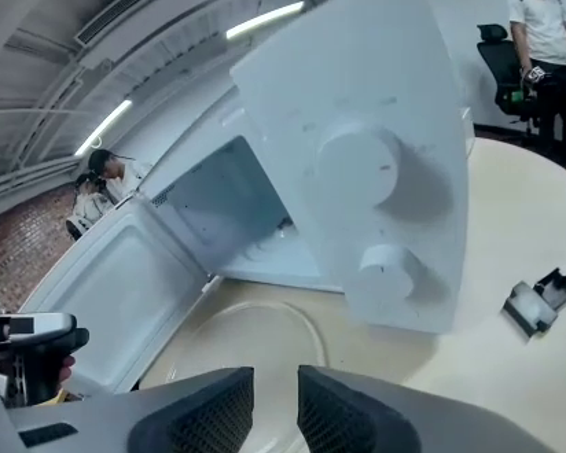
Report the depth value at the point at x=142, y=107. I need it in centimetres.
roughly 312.7 centimetres

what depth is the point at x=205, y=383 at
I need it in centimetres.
roughly 7.1 centimetres

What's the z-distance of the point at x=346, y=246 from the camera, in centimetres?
roughly 14.2 centimetres

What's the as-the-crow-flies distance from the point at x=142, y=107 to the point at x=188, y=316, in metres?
roughly 4.277 metres

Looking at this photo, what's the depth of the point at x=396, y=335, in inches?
roughly 7.1 inches

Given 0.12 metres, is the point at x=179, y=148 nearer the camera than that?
nope

